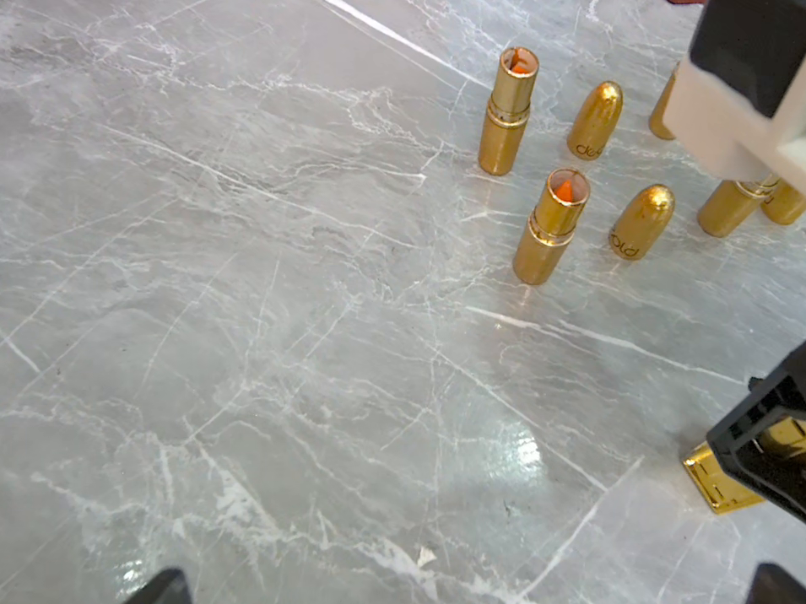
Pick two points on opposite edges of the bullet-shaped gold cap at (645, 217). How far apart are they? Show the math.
Physical size ≈ 3.8 cm
Edges: (619, 256), (666, 186)
Size in pixels = √((666 - 619)² + (256 - 186)²) = 84 px
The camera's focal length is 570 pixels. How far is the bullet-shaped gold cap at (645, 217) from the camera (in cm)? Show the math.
Distance = focal length × physical size / size in pixels = 570 × 3.8 / 84 = 25.8 cm
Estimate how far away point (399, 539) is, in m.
0.201
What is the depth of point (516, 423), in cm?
22.4
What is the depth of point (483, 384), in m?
0.230
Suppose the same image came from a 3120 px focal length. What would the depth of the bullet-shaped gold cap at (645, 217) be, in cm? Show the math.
Distance = focal length × physical size / size in pixels = 3120 × 3.8 / 84 = 141.1 cm
